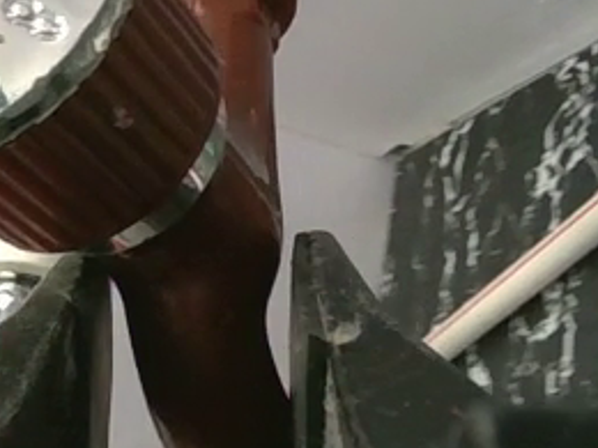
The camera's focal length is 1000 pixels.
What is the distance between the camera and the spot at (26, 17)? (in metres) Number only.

0.107

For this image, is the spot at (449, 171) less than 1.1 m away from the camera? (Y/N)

Y

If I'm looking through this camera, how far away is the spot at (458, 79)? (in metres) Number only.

0.853

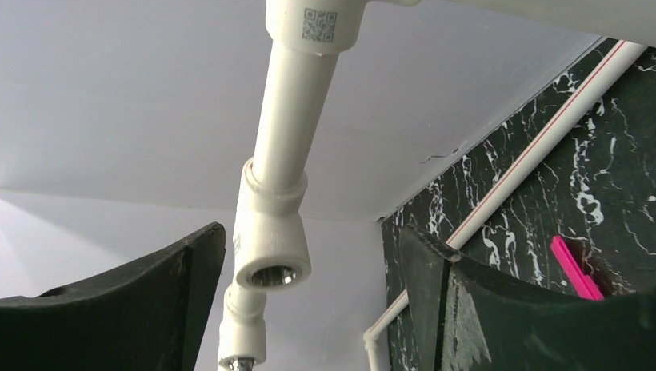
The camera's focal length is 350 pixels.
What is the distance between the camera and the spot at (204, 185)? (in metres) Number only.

0.785

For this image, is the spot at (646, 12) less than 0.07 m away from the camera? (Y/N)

N

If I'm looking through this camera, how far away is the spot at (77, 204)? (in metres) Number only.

0.821

